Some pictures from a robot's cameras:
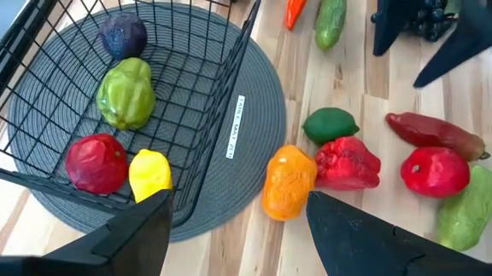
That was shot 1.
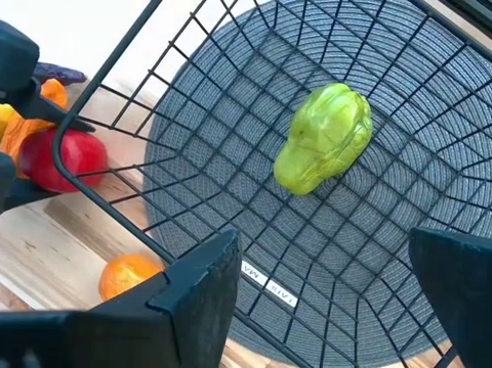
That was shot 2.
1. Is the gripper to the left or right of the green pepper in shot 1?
Right.
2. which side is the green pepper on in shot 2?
Right.
